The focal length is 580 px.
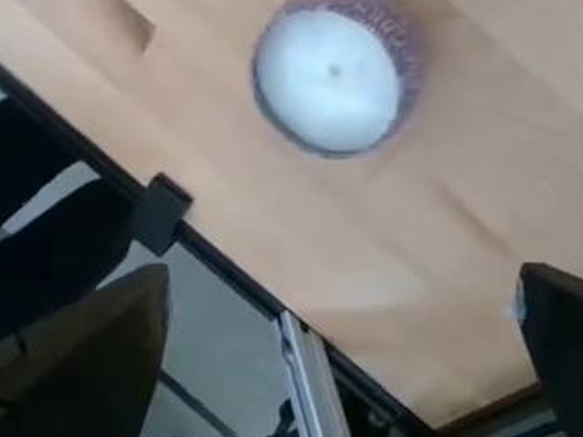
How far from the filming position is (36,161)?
2.423 ft

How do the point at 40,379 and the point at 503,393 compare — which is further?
the point at 503,393

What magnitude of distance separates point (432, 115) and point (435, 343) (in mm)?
130

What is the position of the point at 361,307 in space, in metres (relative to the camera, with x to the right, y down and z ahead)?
(0.037, 0.047, 0.311)

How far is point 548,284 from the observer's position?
97 millimetres

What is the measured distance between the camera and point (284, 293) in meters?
0.332

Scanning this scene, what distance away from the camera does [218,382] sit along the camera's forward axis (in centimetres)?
158.8

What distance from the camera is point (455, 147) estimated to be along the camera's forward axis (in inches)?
9.19

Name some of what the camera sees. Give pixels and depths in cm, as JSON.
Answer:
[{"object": "small white candle", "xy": [334, 66], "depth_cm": 20.0}]

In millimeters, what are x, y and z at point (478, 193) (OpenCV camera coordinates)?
(78, -11, 241)

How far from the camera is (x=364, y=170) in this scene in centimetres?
25.9

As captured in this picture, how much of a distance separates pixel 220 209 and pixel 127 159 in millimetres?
62

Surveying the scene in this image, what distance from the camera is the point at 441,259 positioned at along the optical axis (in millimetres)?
269

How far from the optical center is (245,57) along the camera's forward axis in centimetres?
25.2

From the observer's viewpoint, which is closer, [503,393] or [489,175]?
[489,175]

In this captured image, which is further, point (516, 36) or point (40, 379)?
point (516, 36)

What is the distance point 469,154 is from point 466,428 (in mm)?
172

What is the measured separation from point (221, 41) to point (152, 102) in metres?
0.059
